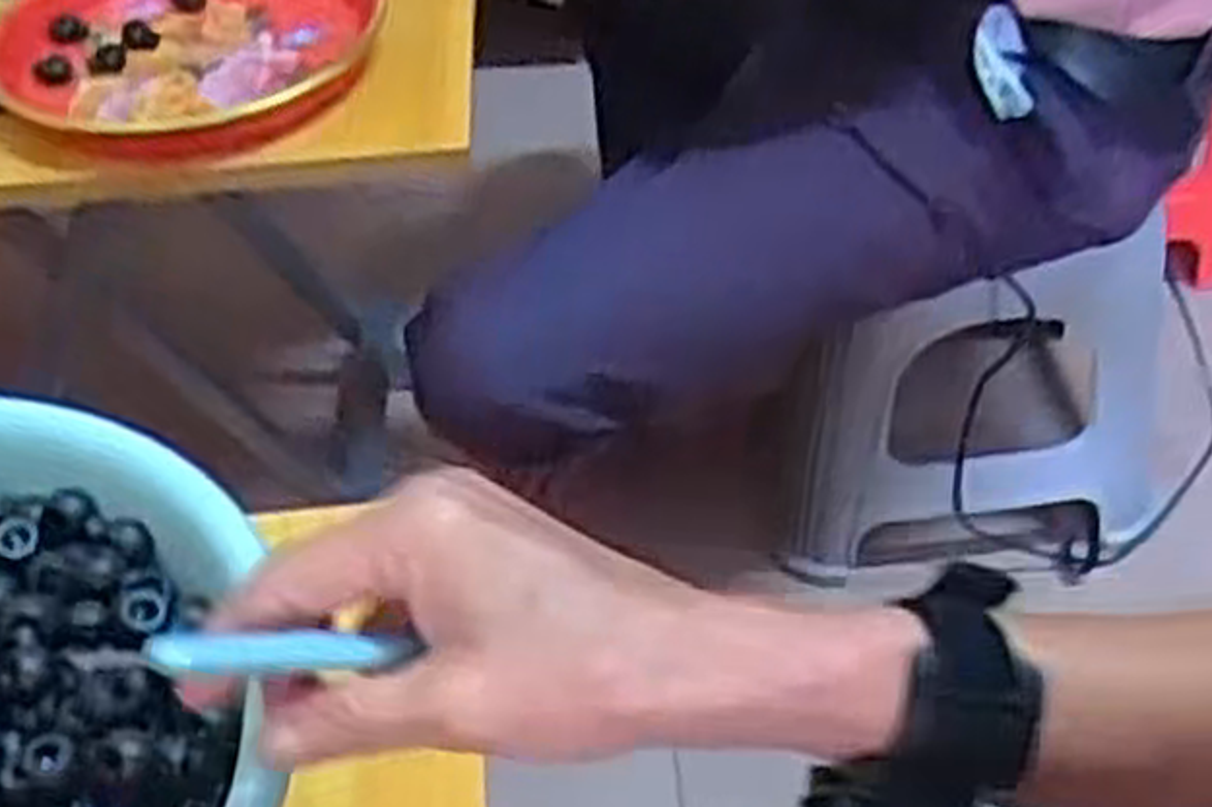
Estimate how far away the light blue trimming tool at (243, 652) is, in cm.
35.3
